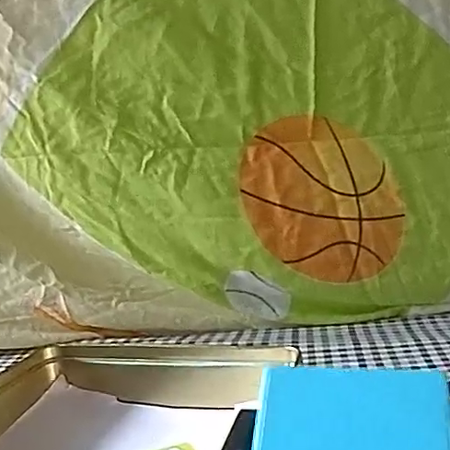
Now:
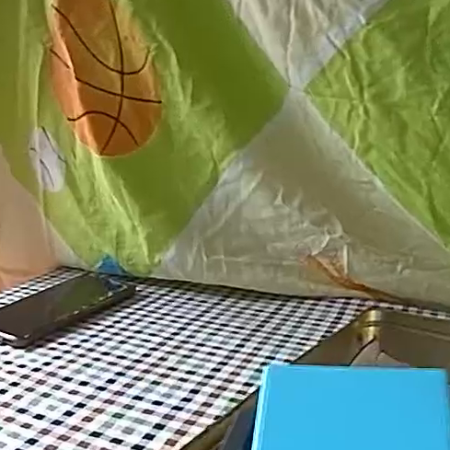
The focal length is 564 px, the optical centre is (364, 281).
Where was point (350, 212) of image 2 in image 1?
[64, 259]
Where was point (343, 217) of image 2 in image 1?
[57, 266]
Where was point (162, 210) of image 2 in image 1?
out of view
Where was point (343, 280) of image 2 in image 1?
[71, 324]
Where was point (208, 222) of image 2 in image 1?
out of view
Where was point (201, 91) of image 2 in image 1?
out of view
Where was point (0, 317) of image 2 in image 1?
out of view
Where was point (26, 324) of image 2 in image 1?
out of view
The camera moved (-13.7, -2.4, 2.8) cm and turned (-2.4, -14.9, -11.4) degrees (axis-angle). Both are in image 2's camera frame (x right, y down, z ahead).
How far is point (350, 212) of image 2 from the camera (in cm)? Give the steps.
Same point in image 1: (64, 259)
Lens distortion: too large to triangulate
Depth ≈ 51.5 cm
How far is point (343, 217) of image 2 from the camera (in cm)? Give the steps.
Same point in image 1: (57, 266)
Lens distortion: too large to triangulate
Depth ≈ 51.8 cm
